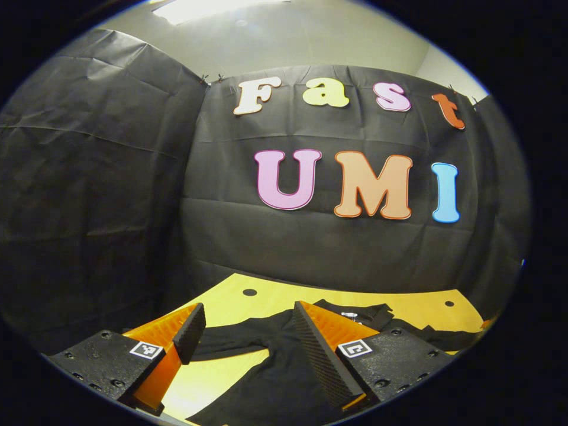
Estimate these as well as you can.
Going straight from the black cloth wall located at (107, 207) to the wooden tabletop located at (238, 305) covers 565 mm.
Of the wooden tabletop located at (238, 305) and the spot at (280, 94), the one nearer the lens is the wooden tabletop located at (238, 305).
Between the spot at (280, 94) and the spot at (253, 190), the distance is 614 mm.
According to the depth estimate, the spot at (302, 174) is 766 mm from the camera.
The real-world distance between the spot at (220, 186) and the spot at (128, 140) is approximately 506 mm.
